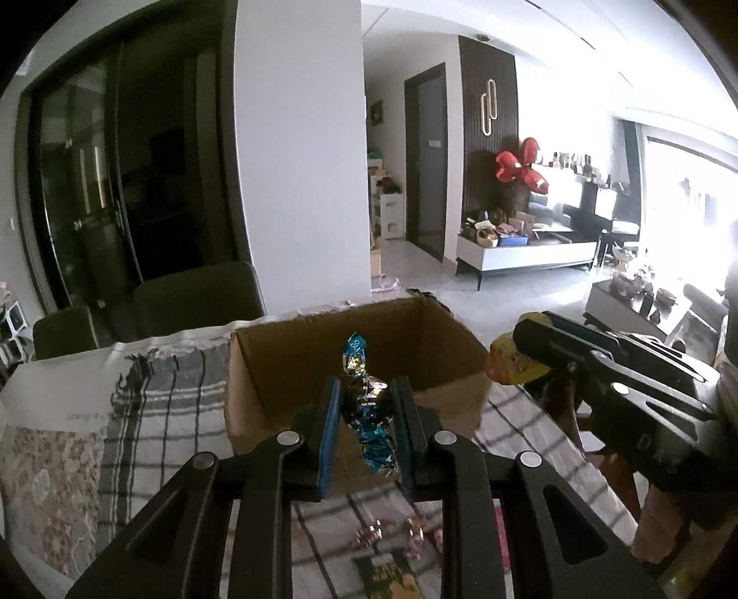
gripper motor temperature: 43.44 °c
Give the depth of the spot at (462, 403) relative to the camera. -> Approximately 229 millimeters.
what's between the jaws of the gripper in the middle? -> a shiny blue wrapped candy
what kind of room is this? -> a home living and dining area
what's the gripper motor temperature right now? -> the gripper motor is at 43.44 °c.
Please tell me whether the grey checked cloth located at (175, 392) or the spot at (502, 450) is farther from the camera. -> The grey checked cloth located at (175, 392) is the farther one.
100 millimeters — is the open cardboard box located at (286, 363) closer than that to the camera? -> no
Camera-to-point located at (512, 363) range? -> The depth is 132 millimeters.
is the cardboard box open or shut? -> open
